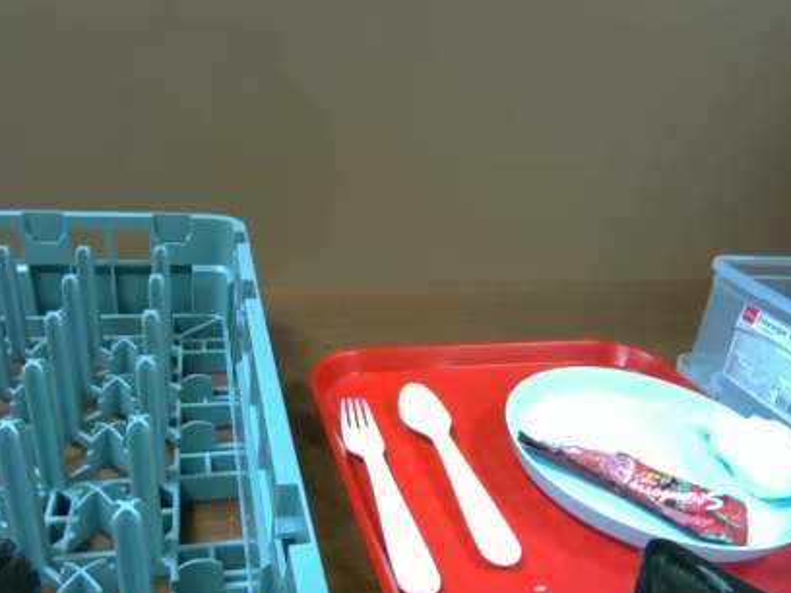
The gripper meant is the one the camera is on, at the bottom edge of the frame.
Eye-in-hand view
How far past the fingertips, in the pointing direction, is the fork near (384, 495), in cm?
Roughly 21 cm
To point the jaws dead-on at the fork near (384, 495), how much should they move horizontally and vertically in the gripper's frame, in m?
Right by 0.03 m, then down by 0.16 m
